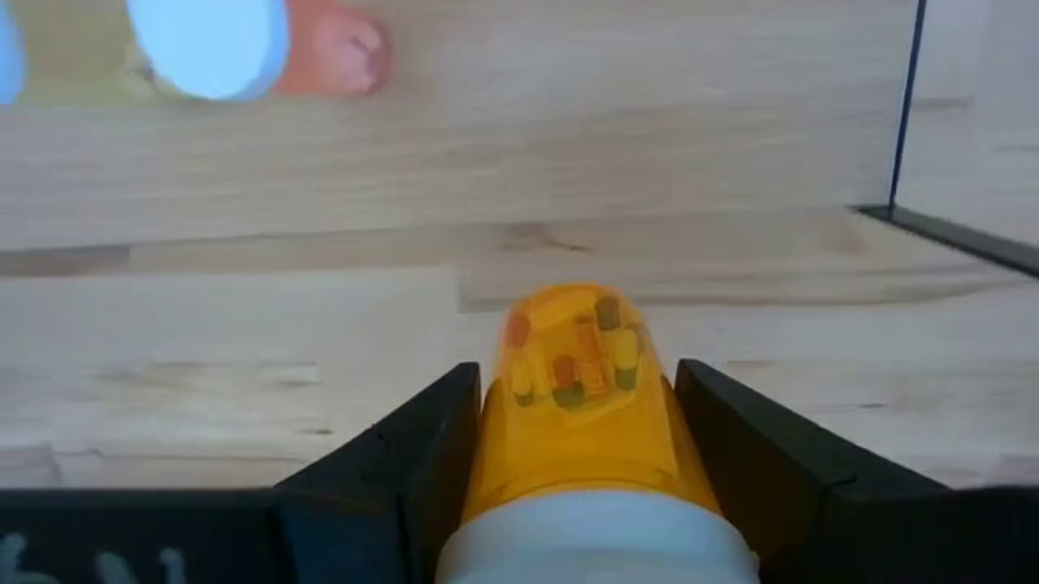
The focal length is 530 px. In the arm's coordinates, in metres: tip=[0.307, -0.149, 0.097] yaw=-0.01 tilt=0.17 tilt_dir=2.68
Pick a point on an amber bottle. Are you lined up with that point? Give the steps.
Amber bottle: at (572, 377)
Going straight down, the gripper lands at: (575, 384)
Gap right in the image ≈ 0.001 m
Gap up in the image ≈ 0.013 m
Image right, in the arm's axes = (cos(yaw), sin(yaw)) = (cos(-0.01), sin(-0.01)) = (1.000, -0.010)
Image up, in the arm's axes = (-sin(yaw), cos(yaw)) = (0.010, 1.000)
Move = gap right · image right + gap up · image up = 0.001 · (1.000, -0.010) + 0.013 · (0.010, 1.000) = (0.001, 0.013) m
New position = tip + move = (0.307, -0.149) + (0.001, 0.013) = (0.308, -0.136) m
Distance to move = √(0.001² + 0.013²) = 0.013 m
Lined up (within 0.02 m)? 0.013 < 0.02, so yes
